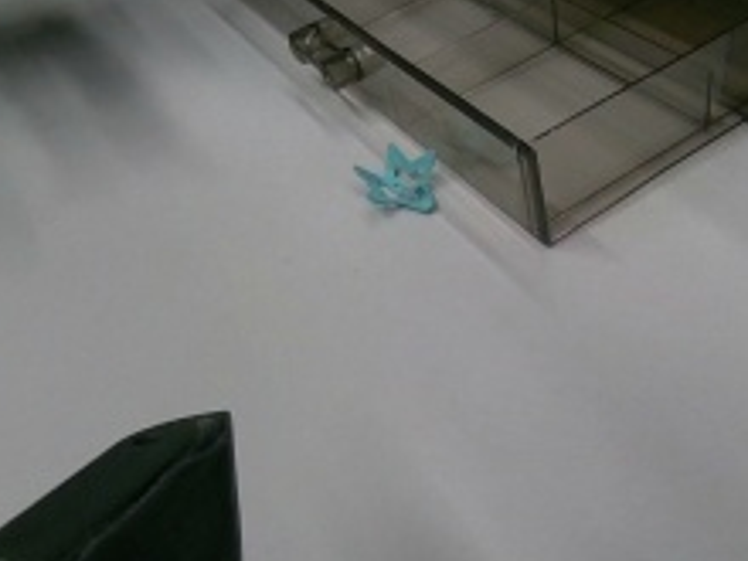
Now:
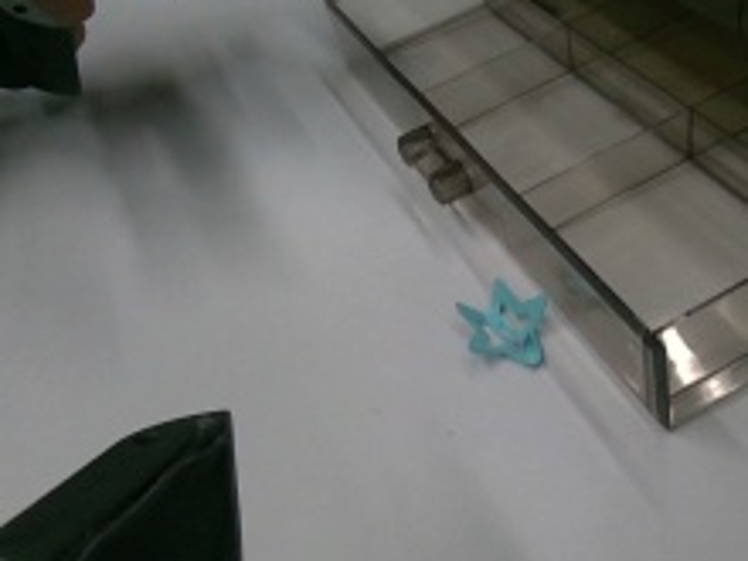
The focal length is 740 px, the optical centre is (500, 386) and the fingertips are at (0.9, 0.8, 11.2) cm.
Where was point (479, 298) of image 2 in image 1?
[375, 164]
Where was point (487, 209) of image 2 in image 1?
[376, 97]
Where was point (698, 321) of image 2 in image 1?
[568, 152]
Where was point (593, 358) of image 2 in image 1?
[479, 201]
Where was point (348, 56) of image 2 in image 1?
out of view
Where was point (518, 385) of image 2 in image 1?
[414, 228]
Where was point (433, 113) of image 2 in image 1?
[325, 9]
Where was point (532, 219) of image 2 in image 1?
[412, 73]
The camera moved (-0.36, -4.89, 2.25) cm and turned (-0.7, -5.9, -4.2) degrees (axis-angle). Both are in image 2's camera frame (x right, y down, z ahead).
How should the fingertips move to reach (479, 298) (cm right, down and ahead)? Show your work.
Match in image 1: (375, 164)
Lens distortion: small
With the camera's turn undone = (375, 164) rotated by (0.7, 5.9, 4.2) degrees = (469, 151)
Disparity in y = 151 − 298 = -147 px
Pixels from centre = 151 − 386 = -235 px
Depth = (focal length × move down − pixels from centre × move ahead) ÷ disparity = (740 × (-4.89) − (-235) × 2.25) ÷ (-147) = (-3618.6 − (-528.75)) ÷ (-147) = -3089.85 ÷ (-147) = 21.0 cm
Right of the camera = (x − centre x) × depth ÷ focal length = (479 − 500) × 21.0 ÷ 740 = -0.6 cm
Down from the camera = (y − centre y) × depth ÷ focal length = (298 − 386) × 21.0 ÷ 740 = -2.5 cm
From the fingertips = (right, down, depth) − fingertips = (-0.6, -2.5, 21.0) − (0.9, 0.8, 11.2) = (-1.5, -3.3, 9.8) cm
Between the fingers? no
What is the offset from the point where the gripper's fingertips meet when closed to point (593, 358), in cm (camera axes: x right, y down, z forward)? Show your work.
Match in image 1: (479, 201)
Lens distortion: small
With the camera's turn undone = (479, 201) rotated by (0.7, 5.9, 4.2) degrees = (569, 192)
Disparity in y = 192 − 358 = -166 px
Pixels from centre = 192 − 386 = -194 px
Depth = (focal length × move down − pixels from centre × move ahead) ÷ disparity = (740 × (-4.89) − (-194) × 2.25) ÷ (-166) = (-3618.6 − (-436.5)) ÷ (-166) = -3182.1 ÷ (-166) = 19.2 cm
Right of the camera = (x − centre x) × depth ÷ focal length = (593 − 500) × 19.2 ÷ 740 = 2.4 cm
Down from the camera = (y − centre y) × depth ÷ focal length = (358 − 386) × 19.2 ÷ 740 = -0.7 cm
From the fingertips = (right, down, depth) − fingertips = (2.4, -0.7, 19.2) − (0.9, 0.8, 11.2) = (1.5, -1.5, 8.0) cm
Between the fingers? no
